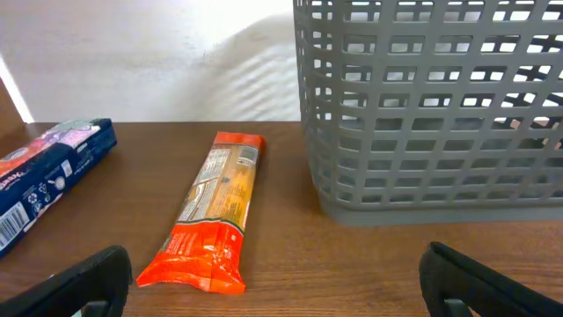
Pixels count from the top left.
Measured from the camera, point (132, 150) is 51.4 cm away.
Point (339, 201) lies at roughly 31.9 cm from the camera.
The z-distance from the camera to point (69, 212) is 36.7 cm.
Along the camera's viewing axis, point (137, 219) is 35.6 cm out.
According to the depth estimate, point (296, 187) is 41.8 cm from the camera.
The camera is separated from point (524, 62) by 21.4 cm.
